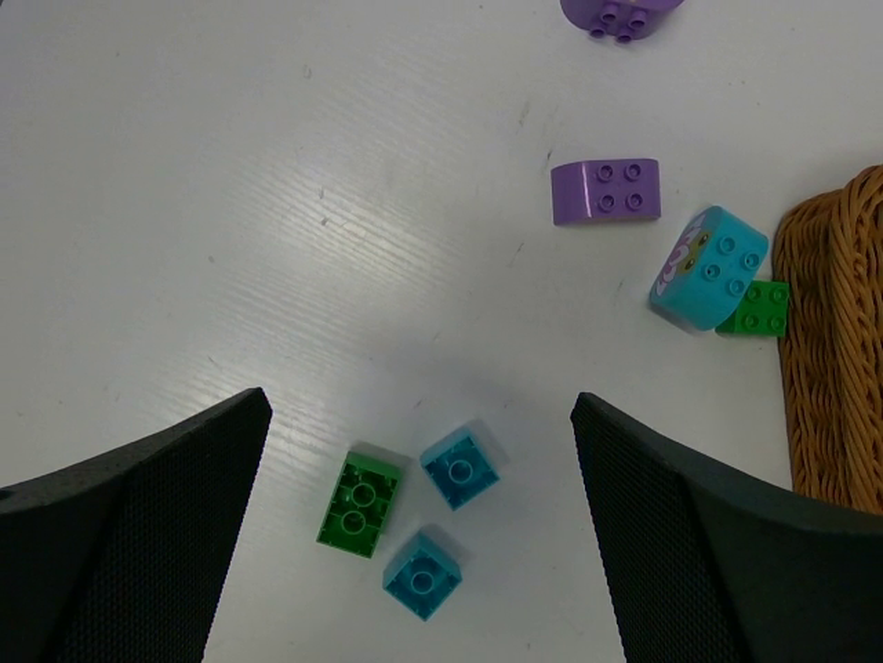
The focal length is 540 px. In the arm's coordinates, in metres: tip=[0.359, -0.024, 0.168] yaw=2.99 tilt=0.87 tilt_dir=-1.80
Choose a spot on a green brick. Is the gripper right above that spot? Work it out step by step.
Green brick: pixel (360, 503)
Where the gripper would land: (405, 362)
Error right in the picture ~ -0.024 m
Error up in the picture ~ -0.074 m
Picture right, in the arm's axes = (cos(yaw), sin(yaw)) = (cos(2.99), sin(2.99)) = (-0.989, 0.151)
Picture up, in the arm's axes = (-sin(yaw), cos(yaw)) = (-0.151, -0.989)
Move = error right * picture right + error up * picture up = -0.024 * (-0.989, 0.151) + (-0.074) * (-0.151, -0.989) = (0.035, 0.070) m
Target = tip + move = (0.359, -0.024) + (0.035, 0.070) = (0.394, 0.046) m
Length of the move = sqrt(0.035**2 + 0.070**2) = 0.078 m
Lined up (within 0.02 m)? 0.078 >= 0.02, so no
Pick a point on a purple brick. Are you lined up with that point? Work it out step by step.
Purple brick: pixel (606, 191)
Where the gripper would land: (405, 362)
Error right in the picture ~ 0.107 m
Error up in the picture ~ 0.094 m
Picture right, in the arm's axes = (cos(yaw), sin(yaw)) = (cos(2.99), sin(2.99)) = (-0.989, 0.151)
Picture up, in the arm's axes = (-sin(yaw), cos(yaw)) = (-0.151, -0.989)
Move = error right * picture right + error up * picture up = 0.107 * (-0.989, 0.151) + 0.094 * (-0.151, -0.989) = (-0.120, -0.077) m
Target = tip + move = (0.359, -0.024) + (-0.120, -0.077) = (0.239, -0.101) m
Length of the move = sqrt((-0.120)**2 + (-0.077)**2) = 0.143 m
Lined up (within 0.02 m)? 0.143 >= 0.02, so no
